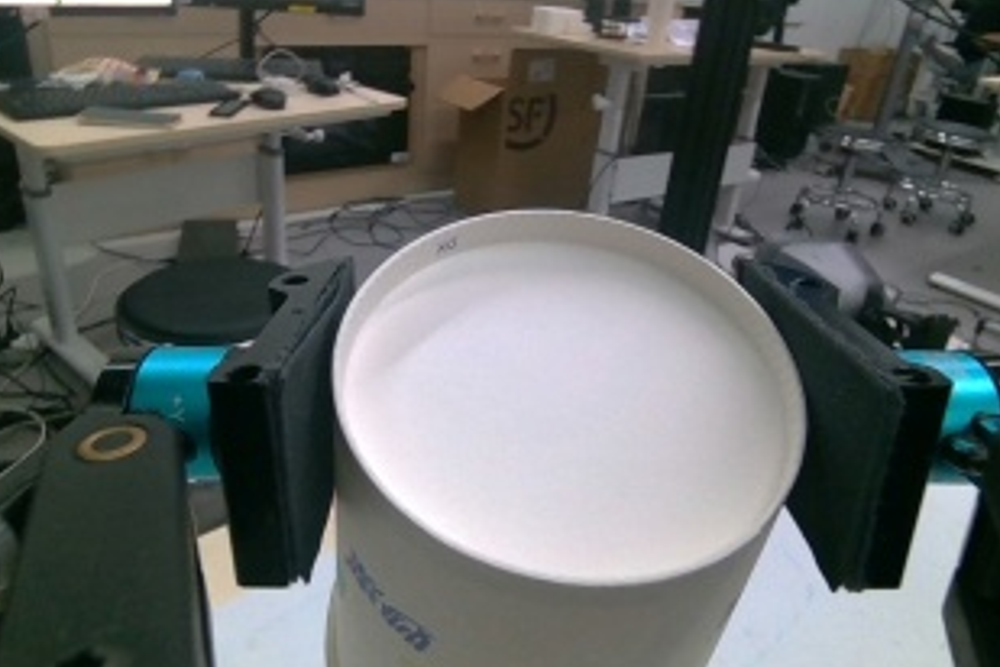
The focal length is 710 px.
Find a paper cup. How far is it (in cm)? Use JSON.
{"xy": [571, 390], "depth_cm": 8.6}
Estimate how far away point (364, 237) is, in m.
2.530
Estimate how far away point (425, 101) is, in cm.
282.2
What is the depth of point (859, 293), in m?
1.909
